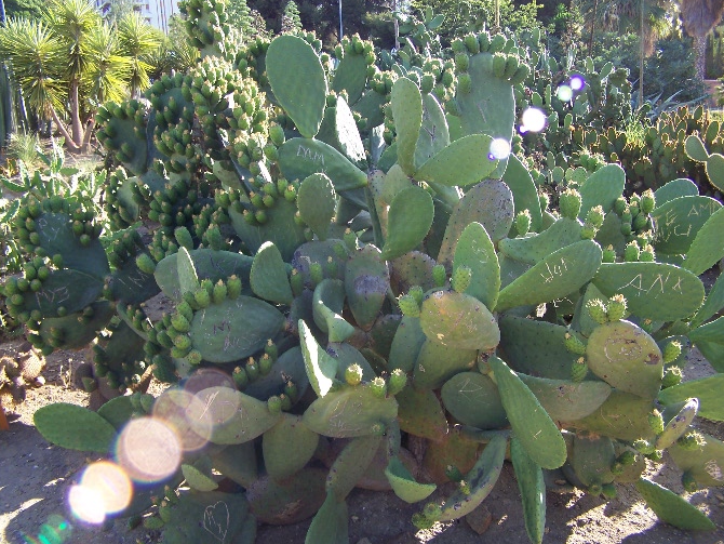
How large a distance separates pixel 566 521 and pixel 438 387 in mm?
701

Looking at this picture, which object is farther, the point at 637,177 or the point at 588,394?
the point at 637,177

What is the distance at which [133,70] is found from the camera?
1350 cm

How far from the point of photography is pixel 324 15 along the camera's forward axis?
29301 mm

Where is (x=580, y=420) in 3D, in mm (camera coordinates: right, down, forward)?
(664, 449, 1861)

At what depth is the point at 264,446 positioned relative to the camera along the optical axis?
1.83 metres

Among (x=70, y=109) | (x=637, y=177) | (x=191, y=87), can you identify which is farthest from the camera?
(x=70, y=109)

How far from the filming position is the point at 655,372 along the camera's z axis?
160 centimetres

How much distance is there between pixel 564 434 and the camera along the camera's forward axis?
1.97 m

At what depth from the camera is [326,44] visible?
83.6ft

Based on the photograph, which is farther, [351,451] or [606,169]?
[606,169]

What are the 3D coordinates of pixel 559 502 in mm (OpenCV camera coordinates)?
(702, 819, 2190)

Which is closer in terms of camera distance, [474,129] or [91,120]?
[474,129]

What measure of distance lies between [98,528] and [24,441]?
3.03 ft

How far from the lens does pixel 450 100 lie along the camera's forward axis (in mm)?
2394

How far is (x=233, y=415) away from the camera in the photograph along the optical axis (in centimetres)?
163

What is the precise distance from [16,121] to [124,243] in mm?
12705

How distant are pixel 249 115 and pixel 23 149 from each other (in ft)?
29.6

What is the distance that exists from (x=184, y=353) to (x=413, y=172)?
938 mm

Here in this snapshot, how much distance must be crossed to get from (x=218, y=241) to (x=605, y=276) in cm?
130

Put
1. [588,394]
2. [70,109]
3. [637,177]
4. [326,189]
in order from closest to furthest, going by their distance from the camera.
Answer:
[588,394], [326,189], [637,177], [70,109]

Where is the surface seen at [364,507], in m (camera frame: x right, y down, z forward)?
(0.01, 0.81, 2.12)

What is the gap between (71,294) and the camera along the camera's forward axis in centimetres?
237
